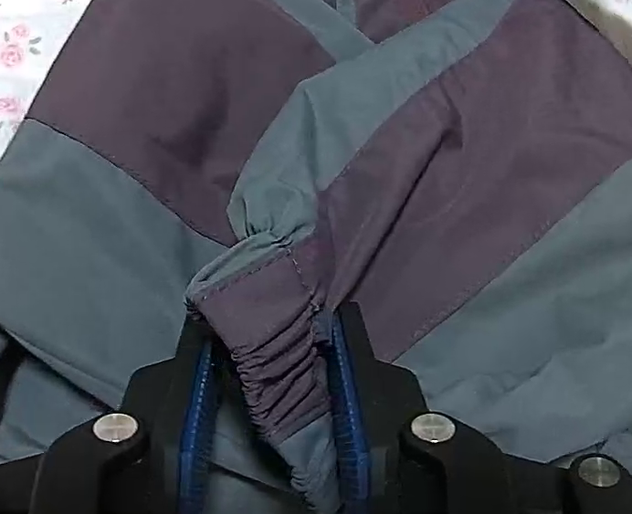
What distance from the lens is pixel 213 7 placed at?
180 millimetres

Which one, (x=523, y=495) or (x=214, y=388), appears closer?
(x=523, y=495)

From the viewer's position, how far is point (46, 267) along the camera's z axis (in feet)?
0.429

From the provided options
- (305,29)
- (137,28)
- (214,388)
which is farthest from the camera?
(305,29)

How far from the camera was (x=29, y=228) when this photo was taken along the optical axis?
0.438 ft

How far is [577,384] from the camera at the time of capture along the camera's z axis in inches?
5.34

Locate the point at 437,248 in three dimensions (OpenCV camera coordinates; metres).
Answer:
(0.032, -0.002, 0.147)

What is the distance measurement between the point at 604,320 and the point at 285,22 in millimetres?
147

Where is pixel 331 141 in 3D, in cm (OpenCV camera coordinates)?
(0.4, -3.3, 15.7)

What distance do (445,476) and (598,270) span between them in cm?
9.5

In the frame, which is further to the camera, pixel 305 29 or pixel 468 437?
pixel 305 29

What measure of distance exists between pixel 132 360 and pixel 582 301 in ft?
0.385

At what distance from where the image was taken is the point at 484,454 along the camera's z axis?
3.02 inches

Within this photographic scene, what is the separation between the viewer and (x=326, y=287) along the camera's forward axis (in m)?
0.134

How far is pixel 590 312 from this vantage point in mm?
140

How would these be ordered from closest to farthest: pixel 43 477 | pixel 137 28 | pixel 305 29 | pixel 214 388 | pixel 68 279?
pixel 43 477, pixel 214 388, pixel 68 279, pixel 137 28, pixel 305 29

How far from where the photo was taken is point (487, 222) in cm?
14.8

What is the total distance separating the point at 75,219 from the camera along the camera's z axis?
140 millimetres

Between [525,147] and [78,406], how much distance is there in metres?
0.143

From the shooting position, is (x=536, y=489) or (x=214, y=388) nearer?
(x=536, y=489)

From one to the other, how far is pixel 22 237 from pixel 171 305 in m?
0.043

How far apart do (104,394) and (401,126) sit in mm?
109

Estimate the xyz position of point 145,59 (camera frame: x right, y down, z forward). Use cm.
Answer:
(-5.4, -6.2, 16.4)
